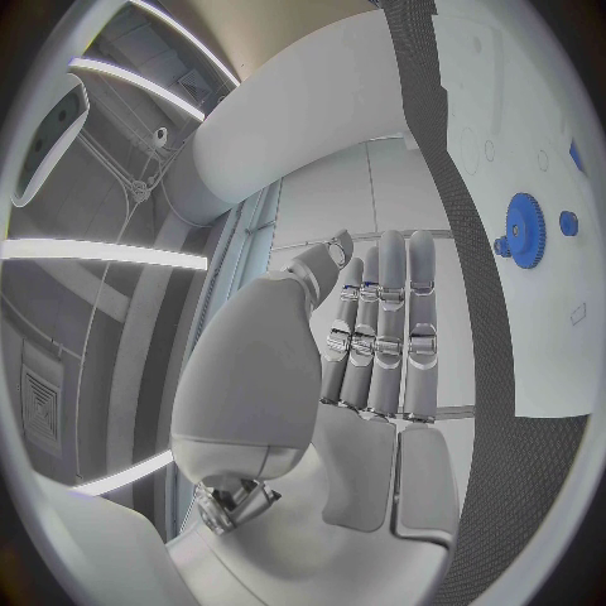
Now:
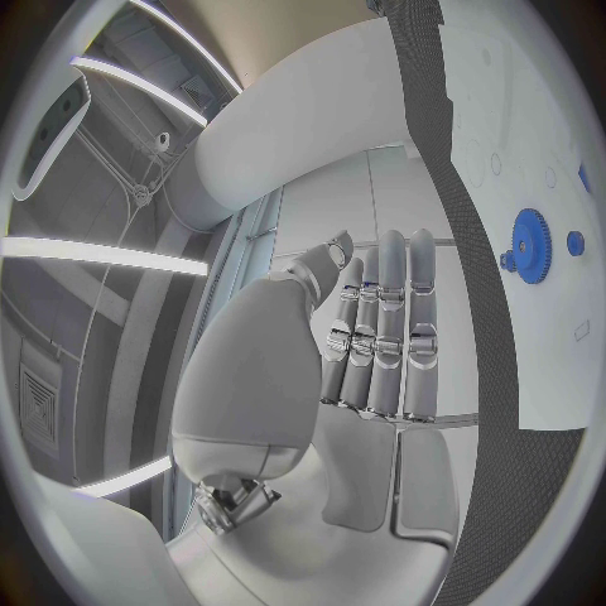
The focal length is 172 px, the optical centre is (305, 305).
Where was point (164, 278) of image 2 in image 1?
[164, 273]
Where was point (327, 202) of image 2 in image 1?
[326, 194]
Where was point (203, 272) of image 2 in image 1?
[203, 265]
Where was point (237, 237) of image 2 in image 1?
[237, 231]
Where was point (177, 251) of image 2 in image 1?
[176, 246]
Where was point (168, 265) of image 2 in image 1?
[167, 260]
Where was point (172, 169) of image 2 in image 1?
[170, 164]
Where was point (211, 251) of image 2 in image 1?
[210, 245]
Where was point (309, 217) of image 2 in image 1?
[308, 210]
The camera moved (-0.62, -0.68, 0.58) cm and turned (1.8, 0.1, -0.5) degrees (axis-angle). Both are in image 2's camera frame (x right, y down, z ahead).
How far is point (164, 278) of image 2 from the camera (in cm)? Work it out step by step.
Match in image 1: (164, 273)
Lens distortion: too large to triangulate
Estimated depth ≈ 159.1 cm
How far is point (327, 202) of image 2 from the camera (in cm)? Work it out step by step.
Match in image 1: (326, 194)
Lens distortion: too large to triangulate
Estimated depth ≈ 141.4 cm
